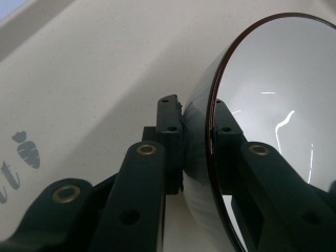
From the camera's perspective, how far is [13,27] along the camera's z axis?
0.11 m

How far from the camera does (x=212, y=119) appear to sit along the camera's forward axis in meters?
0.08

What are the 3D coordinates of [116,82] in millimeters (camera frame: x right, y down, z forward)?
(-30, -26, 134)

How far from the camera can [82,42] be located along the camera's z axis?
0.13 metres

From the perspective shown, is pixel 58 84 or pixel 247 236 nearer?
pixel 247 236

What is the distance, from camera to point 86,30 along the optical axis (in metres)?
0.14

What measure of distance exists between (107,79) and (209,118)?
0.08m

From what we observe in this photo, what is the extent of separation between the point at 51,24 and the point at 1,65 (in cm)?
3.5

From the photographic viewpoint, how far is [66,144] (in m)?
0.12

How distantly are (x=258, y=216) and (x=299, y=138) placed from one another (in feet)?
0.37

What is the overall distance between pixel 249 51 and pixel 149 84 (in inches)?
2.36

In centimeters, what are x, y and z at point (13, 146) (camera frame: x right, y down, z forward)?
(-7.6, 1.0, 11.2)

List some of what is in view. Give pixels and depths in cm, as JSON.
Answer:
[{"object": "tray", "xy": [81, 68], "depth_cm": 13.0}, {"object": "bowl", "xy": [298, 105], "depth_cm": 14.3}]

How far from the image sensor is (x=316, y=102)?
140mm

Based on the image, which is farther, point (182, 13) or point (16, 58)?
point (182, 13)

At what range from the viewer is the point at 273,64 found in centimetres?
12.8

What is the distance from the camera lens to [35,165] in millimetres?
113
